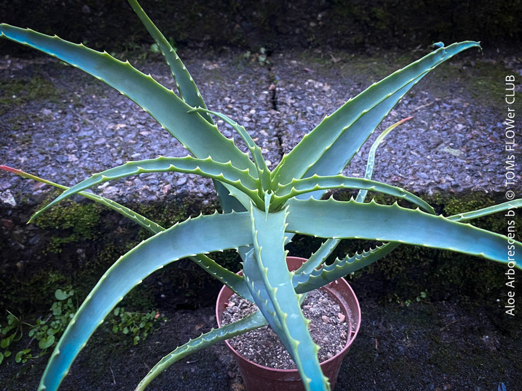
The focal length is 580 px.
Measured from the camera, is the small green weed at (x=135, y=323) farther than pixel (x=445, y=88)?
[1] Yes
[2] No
2
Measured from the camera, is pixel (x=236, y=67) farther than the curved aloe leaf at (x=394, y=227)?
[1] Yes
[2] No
1
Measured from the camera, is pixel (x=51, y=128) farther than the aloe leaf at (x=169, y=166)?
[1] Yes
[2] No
1
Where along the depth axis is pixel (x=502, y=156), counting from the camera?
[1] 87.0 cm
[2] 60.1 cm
2
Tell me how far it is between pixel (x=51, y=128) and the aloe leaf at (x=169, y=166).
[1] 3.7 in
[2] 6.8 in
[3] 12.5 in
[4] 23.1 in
3
